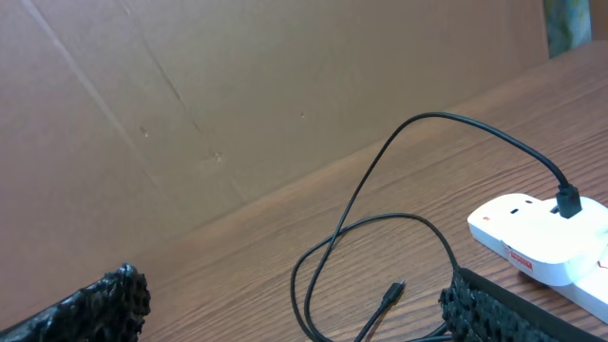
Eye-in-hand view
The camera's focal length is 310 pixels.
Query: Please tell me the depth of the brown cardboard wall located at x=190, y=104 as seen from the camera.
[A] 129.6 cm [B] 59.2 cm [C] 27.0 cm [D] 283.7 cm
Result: B
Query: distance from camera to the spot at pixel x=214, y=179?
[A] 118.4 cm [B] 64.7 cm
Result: B
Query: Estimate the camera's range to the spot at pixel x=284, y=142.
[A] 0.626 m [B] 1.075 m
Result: A
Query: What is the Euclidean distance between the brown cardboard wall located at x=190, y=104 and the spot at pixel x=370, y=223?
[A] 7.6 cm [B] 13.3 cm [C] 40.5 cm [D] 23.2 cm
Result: C
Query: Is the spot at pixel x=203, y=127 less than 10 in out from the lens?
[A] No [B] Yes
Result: A
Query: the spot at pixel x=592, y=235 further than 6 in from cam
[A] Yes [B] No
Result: A
